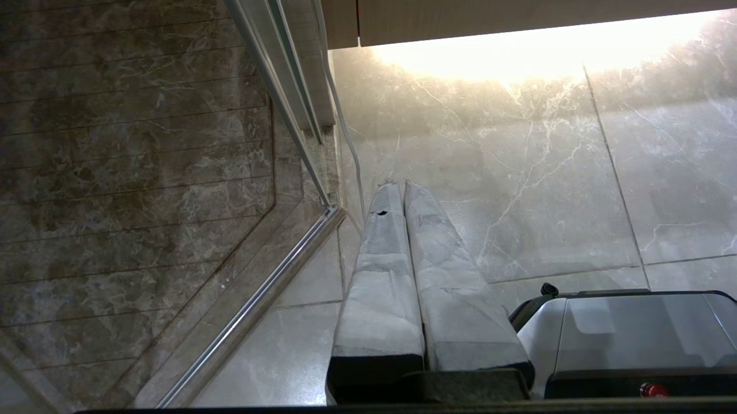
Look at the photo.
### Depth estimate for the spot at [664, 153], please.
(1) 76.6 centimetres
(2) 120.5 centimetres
1

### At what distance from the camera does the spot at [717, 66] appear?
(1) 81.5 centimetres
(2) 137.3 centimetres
1

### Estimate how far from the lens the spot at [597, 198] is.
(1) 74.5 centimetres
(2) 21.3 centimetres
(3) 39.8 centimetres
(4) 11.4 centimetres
1

